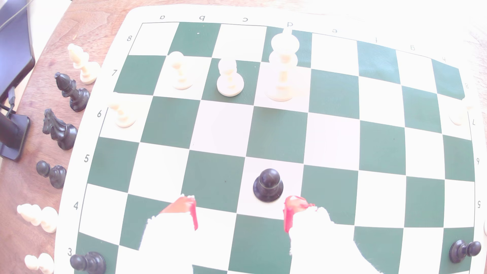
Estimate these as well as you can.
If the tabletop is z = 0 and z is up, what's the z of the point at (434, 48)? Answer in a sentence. It's 0.0 cm up.
